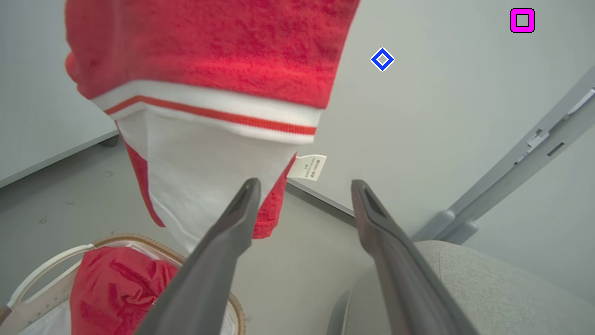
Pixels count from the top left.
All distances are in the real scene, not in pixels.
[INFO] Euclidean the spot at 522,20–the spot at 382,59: 245 millimetres.
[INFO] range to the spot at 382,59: 490 millimetres.
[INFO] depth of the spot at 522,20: 380 millimetres.
